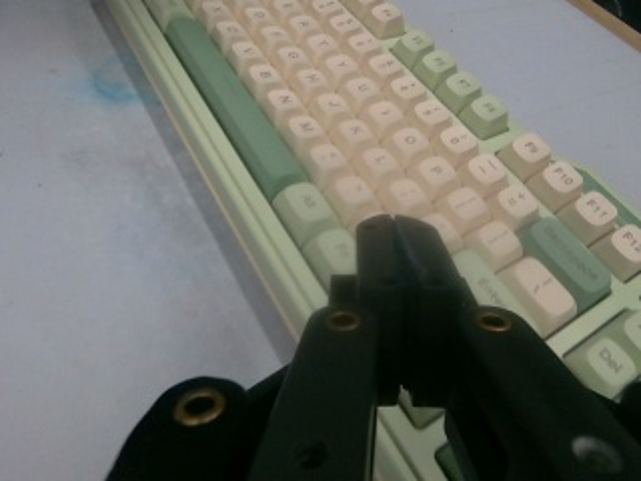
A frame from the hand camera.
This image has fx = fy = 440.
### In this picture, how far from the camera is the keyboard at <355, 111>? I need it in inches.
7.8 in from the camera.

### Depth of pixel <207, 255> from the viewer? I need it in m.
That's 0.173 m.

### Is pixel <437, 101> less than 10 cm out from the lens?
no

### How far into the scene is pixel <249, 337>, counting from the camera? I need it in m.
About 0.155 m from the camera.

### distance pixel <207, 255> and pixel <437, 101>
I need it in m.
Close to 0.130 m.

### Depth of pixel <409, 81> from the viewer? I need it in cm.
Pixel <409, 81> sits about 20.4 cm away.

